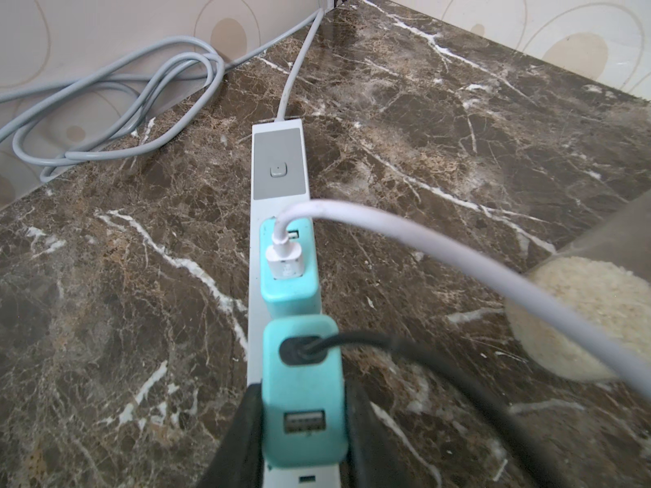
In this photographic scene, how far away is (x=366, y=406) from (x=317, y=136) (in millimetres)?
233

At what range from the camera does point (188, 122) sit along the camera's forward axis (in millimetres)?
271

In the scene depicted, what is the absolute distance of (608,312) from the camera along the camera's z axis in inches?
5.71

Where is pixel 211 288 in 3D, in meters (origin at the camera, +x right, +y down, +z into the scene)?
(-0.084, 0.031, 0.195)

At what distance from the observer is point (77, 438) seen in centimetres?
15.4

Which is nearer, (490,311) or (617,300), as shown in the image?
(617,300)

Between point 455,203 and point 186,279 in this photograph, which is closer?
point 186,279

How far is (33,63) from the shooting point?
0.801 feet

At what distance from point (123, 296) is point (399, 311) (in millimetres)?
200

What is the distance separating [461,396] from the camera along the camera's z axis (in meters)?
0.167

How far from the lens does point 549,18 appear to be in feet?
1.057

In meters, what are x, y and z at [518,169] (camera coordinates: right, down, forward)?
(0.161, -0.059, 0.242)

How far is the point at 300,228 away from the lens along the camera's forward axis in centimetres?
12.9

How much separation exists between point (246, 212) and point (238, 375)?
0.385 feet

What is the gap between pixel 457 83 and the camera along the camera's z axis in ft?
0.970

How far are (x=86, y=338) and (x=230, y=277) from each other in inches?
4.19

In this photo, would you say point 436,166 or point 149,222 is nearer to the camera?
point 149,222
